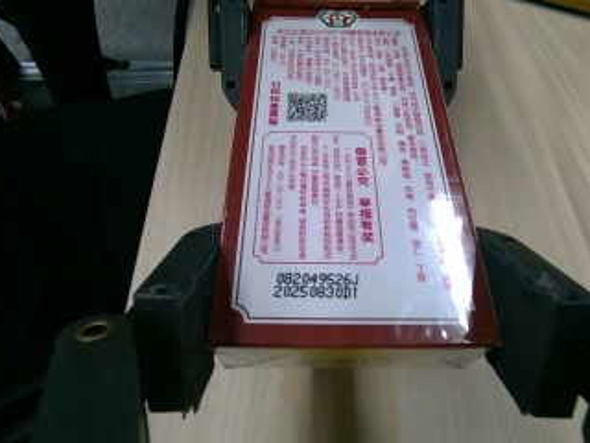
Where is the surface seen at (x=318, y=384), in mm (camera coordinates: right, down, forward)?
(8, 59, 144)

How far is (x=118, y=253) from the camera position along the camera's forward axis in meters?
0.260

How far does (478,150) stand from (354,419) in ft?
0.449

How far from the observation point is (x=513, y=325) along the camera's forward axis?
0.071 meters

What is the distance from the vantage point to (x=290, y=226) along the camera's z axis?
84 mm

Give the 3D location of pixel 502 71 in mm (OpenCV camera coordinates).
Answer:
(117, -85, 222)

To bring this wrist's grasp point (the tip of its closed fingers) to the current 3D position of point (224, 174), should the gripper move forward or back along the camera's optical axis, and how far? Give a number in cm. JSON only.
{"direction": "forward", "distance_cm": 8.0}

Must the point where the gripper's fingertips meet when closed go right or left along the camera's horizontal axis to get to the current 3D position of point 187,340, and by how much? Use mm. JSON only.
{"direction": "left", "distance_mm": 30}

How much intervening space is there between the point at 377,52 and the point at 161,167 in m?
0.124

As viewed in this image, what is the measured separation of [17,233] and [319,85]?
0.221 metres

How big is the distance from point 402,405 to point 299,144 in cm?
10.1

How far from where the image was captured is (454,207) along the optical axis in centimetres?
8.5

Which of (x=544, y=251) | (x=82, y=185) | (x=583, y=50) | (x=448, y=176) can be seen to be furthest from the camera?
(x=82, y=185)

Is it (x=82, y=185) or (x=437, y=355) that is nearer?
(x=437, y=355)

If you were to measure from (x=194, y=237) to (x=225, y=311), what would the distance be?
0.019 m

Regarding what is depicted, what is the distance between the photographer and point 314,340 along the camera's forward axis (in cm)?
7.2

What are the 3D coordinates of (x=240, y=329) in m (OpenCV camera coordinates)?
(-0.010, 0.020, 0.074)

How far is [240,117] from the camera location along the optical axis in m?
0.099

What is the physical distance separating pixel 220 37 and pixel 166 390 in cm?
10.3

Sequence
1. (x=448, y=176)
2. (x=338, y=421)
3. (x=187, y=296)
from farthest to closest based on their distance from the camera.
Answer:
1. (x=338, y=421)
2. (x=448, y=176)
3. (x=187, y=296)

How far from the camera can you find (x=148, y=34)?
1052 mm

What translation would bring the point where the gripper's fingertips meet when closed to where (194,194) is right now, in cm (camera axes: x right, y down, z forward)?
(-5.8, -1.9, 7.5)

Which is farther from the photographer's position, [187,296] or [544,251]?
[544,251]

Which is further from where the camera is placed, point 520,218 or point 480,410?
point 520,218

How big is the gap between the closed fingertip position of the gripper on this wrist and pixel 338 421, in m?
0.068

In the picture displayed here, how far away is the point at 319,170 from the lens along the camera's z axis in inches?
3.56

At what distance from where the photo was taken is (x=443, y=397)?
0.140m
